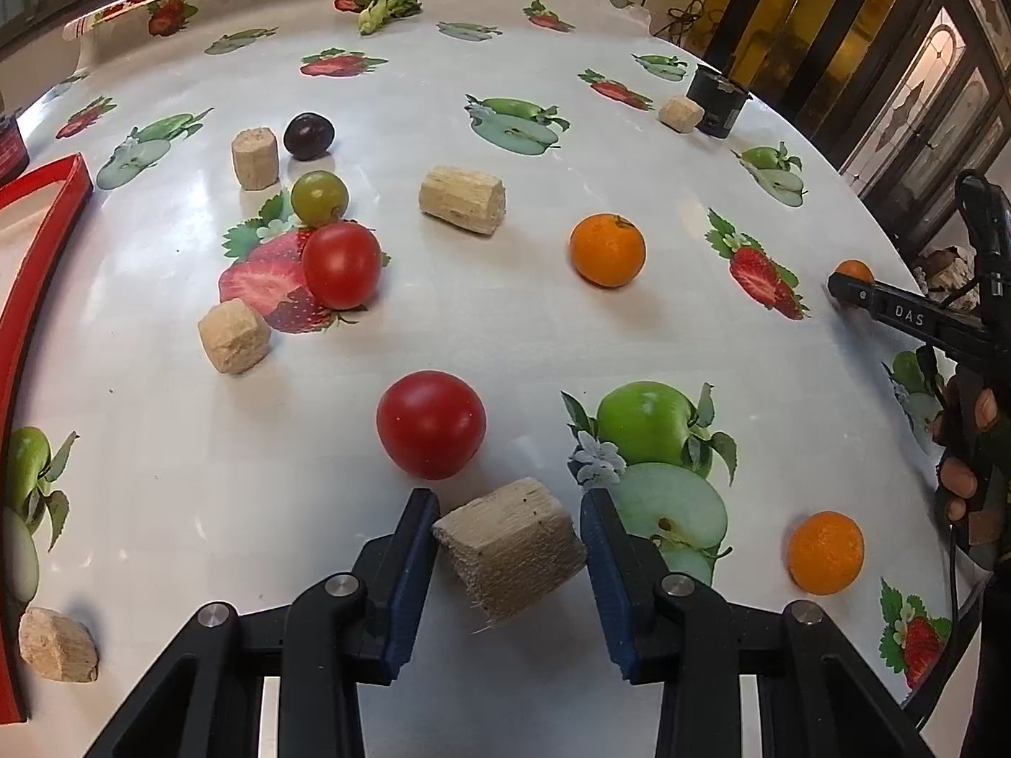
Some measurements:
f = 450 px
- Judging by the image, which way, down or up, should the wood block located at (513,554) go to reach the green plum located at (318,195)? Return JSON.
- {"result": "up"}
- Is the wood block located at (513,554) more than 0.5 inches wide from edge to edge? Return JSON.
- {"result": true}
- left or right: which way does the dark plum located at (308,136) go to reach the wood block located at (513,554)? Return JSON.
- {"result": "right"}
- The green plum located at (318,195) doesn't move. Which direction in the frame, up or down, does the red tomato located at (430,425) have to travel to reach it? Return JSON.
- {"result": "up"}
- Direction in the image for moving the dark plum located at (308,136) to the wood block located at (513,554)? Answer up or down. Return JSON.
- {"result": "down"}
